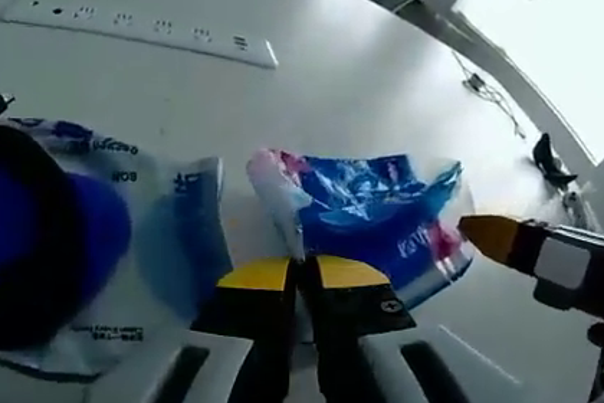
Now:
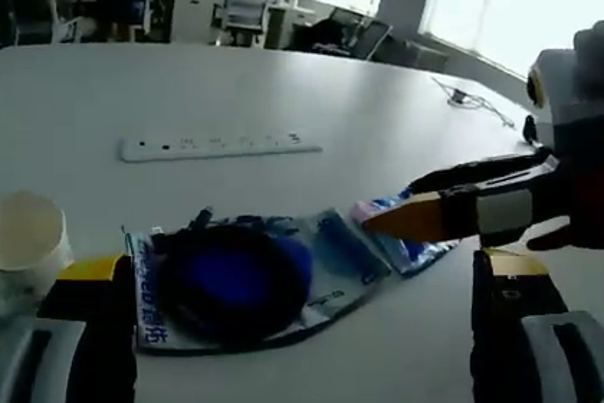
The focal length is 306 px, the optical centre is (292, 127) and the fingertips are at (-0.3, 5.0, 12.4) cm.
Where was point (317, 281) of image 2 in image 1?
[113, 288]
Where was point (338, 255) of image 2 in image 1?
[175, 253]
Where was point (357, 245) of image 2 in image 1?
[216, 247]
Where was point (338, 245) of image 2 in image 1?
[186, 234]
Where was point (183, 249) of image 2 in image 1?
out of view
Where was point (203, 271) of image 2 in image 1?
out of view
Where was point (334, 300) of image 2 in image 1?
[118, 342]
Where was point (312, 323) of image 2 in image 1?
[59, 366]
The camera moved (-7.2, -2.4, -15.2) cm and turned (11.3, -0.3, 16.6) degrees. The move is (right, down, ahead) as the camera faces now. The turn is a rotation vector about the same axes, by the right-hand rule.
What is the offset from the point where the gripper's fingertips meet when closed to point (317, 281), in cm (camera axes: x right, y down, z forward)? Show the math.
Match in image 1: (113, 288)
Lens distortion: too large to triangulate
Depth by eye ≈ 23.7 cm
Right of the camera ≈ 2.1 cm
Down from the camera ≈ 13.1 cm
From the fingertips = (right, down, depth) - fingertips = (2.1, 13.1, 23.7) - (-0.3, 5.0, 12.4) = (2.4, 8.1, 11.3) cm
Between the fingers? no
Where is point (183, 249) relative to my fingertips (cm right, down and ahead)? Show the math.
Match in image 1: out of view, so can't triangulate
Depth by eye ≈ 21.7 cm
Right of the camera ≈ -8.7 cm
Down from the camera ≈ 9.6 cm
From the fingertips = (right, down, depth) - fingertips = (-8.7, 9.6, 21.7) - (-0.3, 5.0, 12.4) = (-8.4, 4.6, 9.3) cm
Between the fingers? no
